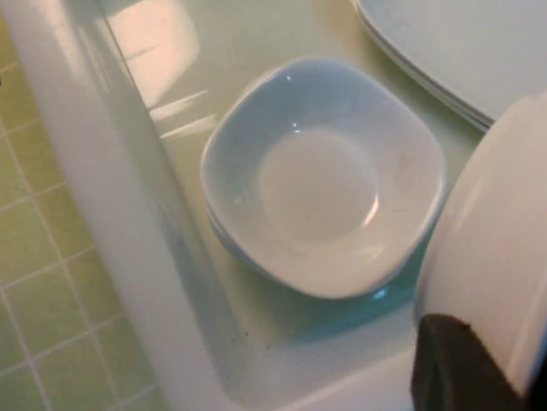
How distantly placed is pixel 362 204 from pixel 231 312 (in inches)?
4.33

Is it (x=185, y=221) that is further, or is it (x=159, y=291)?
(x=185, y=221)

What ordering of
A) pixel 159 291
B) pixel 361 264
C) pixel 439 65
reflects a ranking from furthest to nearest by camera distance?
pixel 439 65 → pixel 361 264 → pixel 159 291

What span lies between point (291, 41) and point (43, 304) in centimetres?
24.2

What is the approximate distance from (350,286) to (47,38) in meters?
0.182

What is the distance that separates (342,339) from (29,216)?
8.60 inches

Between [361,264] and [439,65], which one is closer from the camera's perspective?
[361,264]

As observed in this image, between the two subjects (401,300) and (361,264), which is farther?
(401,300)

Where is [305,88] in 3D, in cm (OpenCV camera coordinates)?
(1.8, -6.8, 33.2)

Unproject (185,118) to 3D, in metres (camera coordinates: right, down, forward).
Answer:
(-0.060, -0.059, 0.386)

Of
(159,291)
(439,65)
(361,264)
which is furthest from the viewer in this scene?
(439,65)

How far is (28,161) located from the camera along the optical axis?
0.385 metres

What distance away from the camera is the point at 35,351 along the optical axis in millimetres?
351

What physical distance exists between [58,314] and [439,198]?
0.241 metres

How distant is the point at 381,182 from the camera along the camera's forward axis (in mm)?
322

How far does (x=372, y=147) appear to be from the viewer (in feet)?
1.082

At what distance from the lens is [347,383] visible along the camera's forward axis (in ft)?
0.701

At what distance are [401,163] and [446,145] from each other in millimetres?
79

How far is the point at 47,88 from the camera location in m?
0.244

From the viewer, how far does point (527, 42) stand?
0.364 meters

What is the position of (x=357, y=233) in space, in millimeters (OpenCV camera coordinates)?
(46, 15, 312)

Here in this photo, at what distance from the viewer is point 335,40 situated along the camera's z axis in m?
0.403

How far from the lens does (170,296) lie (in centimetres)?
22.2
